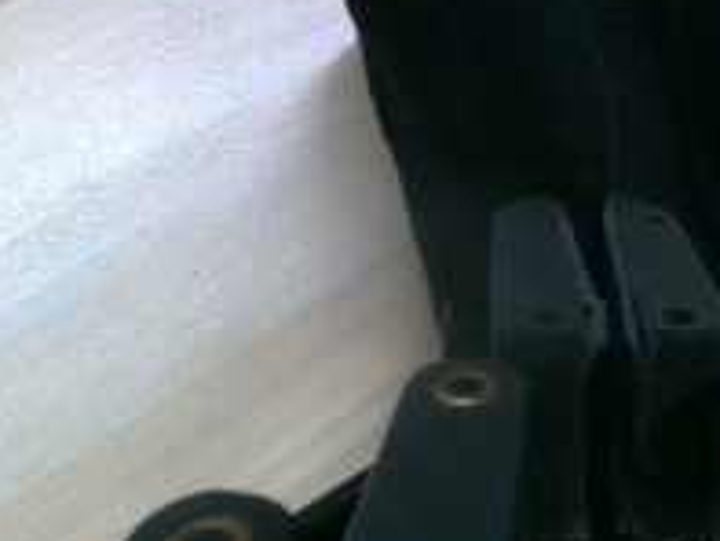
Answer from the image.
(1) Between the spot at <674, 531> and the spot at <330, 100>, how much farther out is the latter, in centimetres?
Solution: ~8.2 cm
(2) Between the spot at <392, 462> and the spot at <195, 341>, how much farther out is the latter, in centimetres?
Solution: ~9.1 cm
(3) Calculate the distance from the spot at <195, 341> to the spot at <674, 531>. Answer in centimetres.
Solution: ~10.0 cm
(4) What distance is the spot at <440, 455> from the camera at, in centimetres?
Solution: ~6.3 cm
